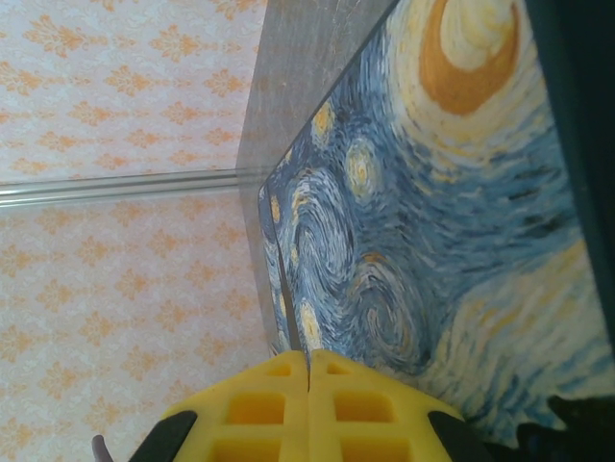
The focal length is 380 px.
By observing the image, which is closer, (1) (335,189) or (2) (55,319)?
(1) (335,189)

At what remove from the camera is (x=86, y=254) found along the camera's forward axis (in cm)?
68.8

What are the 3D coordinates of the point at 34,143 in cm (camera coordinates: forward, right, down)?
(57.4, -42.7, -12.9)

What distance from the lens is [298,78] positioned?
0.339 m

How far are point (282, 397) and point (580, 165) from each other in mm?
62

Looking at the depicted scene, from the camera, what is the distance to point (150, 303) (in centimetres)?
69.2

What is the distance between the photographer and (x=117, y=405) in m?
0.628

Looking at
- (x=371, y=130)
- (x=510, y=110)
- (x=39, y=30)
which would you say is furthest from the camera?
(x=39, y=30)

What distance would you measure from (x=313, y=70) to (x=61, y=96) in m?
0.387

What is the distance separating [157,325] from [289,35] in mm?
556

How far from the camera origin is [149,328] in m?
0.678

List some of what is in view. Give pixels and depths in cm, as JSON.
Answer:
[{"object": "smooth metal rail", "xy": [126, 189], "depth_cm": 72.5}, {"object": "wall", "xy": [115, 96], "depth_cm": 51.4}]

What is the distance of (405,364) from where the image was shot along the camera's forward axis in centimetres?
9.3

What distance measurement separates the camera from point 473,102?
0.216 feet

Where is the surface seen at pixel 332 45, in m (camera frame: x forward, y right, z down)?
(0.264, 0.015, -0.129)

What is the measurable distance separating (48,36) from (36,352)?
0.500m

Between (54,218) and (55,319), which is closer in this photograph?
(55,319)

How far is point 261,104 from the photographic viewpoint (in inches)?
18.91
